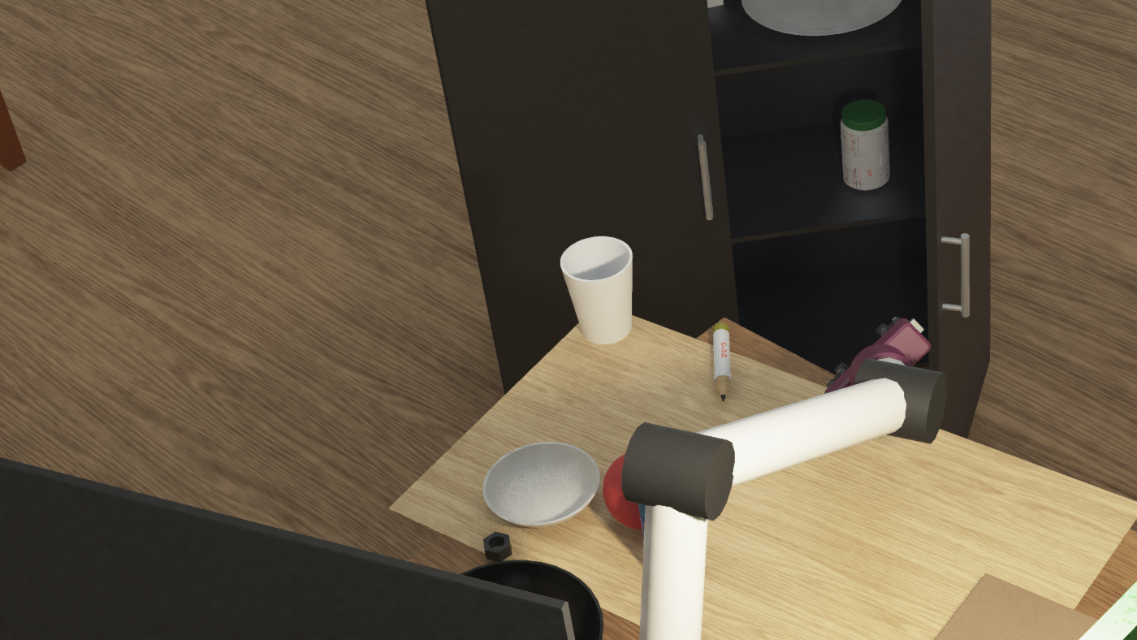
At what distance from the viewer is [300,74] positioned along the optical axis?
411.1 centimetres

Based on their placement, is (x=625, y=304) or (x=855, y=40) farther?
(x=855, y=40)

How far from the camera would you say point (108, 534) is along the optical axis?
138.4 centimetres

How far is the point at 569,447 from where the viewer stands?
206.1 cm

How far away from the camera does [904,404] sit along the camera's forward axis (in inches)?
69.88

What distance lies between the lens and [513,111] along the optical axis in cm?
282.7

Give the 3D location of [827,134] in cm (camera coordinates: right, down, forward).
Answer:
(40.8, -29.2, 318.1)

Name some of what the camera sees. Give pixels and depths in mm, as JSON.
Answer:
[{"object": "marker", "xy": [722, 357], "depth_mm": 2150}, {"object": "bowl", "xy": [541, 484], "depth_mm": 2057}]

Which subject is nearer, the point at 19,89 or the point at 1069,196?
the point at 1069,196

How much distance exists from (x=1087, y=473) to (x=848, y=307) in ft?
1.71

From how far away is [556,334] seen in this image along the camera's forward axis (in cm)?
308.7

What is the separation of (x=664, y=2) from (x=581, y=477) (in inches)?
35.73

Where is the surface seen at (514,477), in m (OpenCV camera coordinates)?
(-0.055, 0.161, 2.062)

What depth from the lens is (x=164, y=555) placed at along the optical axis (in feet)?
4.50

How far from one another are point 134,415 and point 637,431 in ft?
6.33

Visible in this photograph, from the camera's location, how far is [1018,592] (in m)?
1.82

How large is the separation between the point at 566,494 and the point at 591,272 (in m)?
0.29

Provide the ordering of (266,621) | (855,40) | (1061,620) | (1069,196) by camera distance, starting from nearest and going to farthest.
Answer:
1. (266,621)
2. (1061,620)
3. (855,40)
4. (1069,196)
